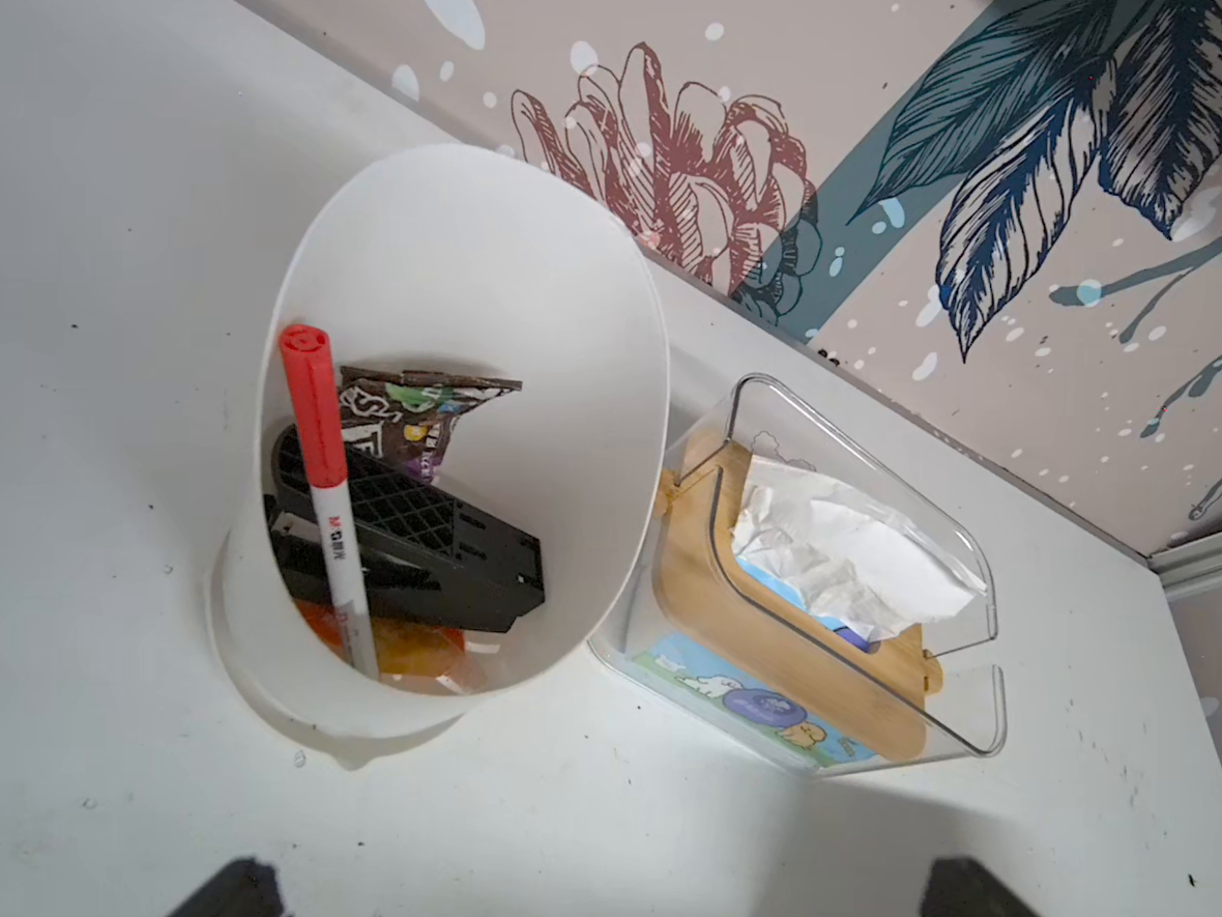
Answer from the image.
how long the tissue paper in real life
Answer in mm. Return JSON.
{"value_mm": 119}

Quick check: width of the tissue paper? Answer in mm. Return JSON.
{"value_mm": 64}

From the camera, how far is the tissue paper? Answer in mm. Return JSON.
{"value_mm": 324}

dist the tissue box located at column 706, row 633 to the tissue paper located at column 817, row 535? Answer in mm. Return JSON.
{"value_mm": 70}

